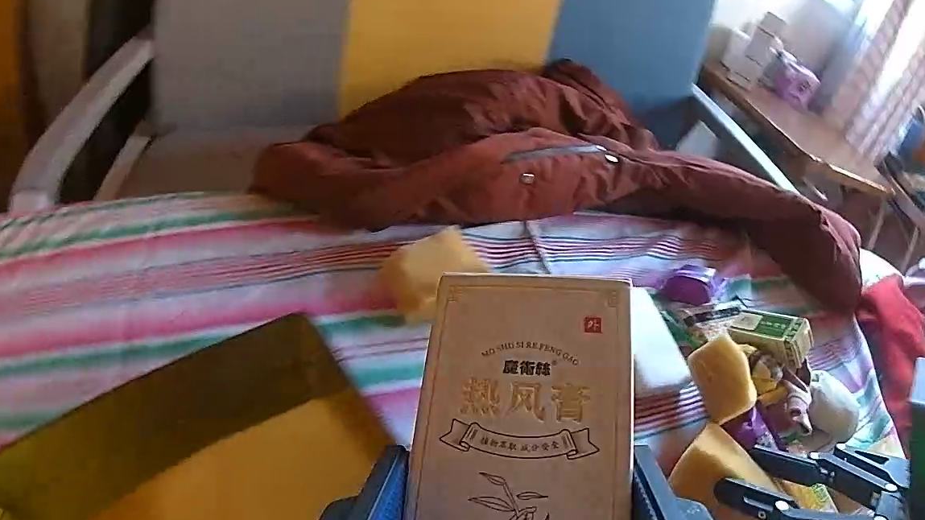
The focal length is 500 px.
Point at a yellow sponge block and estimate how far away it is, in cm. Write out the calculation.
Location: (411, 272)
Edge pixels: (393, 300), (467, 242)
Span in the image = √((467 - 393)² + (300 - 242)²) = 94 px
Real span ≈ 7.0 cm
Distance from the camera = focal length · real span / span in the image = 500 · 7.0 / 94 = 37.2 cm
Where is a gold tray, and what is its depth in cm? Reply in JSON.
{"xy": [214, 457], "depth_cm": 24.8}
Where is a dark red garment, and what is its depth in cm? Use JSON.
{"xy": [465, 148], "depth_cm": 36.9}
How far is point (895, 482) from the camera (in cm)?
22.6
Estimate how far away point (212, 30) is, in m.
0.627
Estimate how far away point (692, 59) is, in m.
0.929
